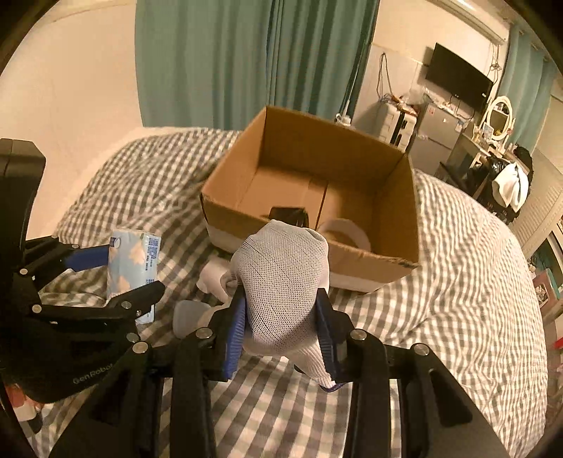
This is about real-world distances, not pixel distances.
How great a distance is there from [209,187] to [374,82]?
211.5 cm

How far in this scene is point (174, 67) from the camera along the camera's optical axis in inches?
32.37

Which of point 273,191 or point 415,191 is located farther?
point 273,191

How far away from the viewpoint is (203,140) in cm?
43.8

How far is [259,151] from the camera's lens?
0.320 metres

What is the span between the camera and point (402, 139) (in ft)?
4.915

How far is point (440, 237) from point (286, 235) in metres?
0.340

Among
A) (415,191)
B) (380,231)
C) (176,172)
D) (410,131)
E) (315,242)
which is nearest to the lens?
(315,242)

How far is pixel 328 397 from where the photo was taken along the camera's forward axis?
147mm

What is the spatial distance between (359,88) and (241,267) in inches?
83.94

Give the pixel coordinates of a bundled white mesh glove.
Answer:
(282,282)

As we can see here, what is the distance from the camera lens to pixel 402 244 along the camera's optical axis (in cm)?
21.6

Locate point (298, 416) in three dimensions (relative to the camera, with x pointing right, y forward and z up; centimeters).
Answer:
(1.3, 12.2, -14.2)

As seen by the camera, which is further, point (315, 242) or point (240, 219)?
point (240, 219)

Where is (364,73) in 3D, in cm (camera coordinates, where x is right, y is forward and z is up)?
(76.0, 147.5, 145.4)

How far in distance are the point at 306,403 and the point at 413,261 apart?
164 mm

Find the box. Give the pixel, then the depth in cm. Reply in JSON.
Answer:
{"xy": [405, 197], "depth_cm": 24.1}

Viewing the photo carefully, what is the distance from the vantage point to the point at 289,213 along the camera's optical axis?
0.896 feet

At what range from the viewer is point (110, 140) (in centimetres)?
51.5
